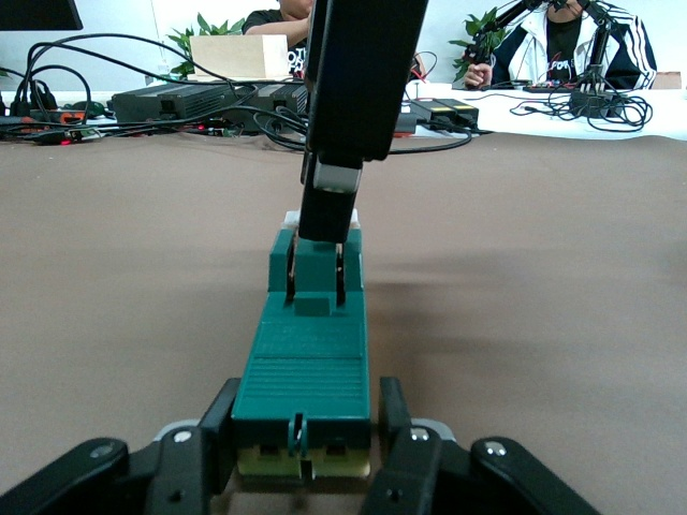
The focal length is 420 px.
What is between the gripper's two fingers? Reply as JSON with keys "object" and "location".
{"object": "teal plastic piece", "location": "between the gripper fingers"}
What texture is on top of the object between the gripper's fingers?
Raised parallel ridges
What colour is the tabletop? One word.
Brown
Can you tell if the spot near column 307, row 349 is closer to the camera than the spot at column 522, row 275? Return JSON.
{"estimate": true}
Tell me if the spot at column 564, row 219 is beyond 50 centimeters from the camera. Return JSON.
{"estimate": false}
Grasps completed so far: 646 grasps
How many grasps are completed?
646 grasps
